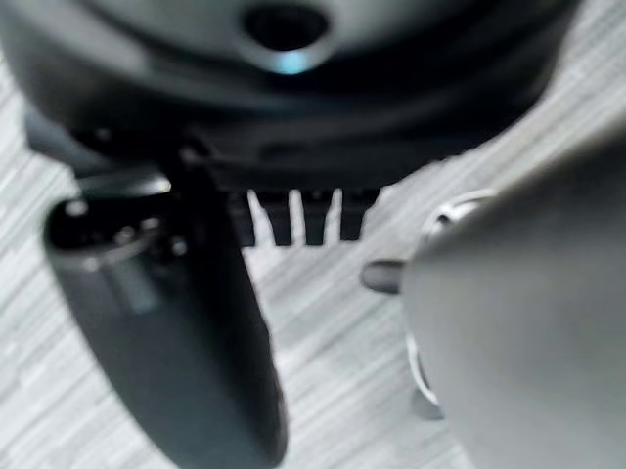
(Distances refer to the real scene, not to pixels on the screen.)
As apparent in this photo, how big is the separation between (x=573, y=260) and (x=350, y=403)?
57.6 cm

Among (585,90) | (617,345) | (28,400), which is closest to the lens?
(617,345)

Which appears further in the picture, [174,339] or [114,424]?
[114,424]

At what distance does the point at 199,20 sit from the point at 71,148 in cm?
3.3

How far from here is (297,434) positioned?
2.055 ft

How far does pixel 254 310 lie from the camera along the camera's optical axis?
0.078 meters

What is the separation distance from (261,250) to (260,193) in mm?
522

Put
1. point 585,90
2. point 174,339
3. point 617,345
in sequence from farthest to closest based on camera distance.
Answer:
point 585,90, point 617,345, point 174,339

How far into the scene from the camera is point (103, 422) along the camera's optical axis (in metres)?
0.689

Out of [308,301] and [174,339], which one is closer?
[174,339]

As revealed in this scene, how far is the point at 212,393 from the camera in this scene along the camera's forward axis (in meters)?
0.071

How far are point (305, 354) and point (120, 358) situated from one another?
1.938 feet

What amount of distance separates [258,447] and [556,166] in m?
0.181

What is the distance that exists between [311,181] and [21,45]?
52 millimetres

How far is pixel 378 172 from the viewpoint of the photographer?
69 millimetres

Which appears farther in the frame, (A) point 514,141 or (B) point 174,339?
(A) point 514,141

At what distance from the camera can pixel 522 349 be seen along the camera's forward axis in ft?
0.441

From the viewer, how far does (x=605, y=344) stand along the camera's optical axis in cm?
10.3

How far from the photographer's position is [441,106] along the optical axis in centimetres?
5.1

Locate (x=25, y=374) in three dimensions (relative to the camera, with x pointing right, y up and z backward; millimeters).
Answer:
(-737, -334, -748)

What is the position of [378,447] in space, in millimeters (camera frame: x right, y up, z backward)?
(130, -402, -586)

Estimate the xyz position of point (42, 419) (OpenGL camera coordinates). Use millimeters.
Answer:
(-691, -448, -743)

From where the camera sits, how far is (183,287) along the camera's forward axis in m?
0.057
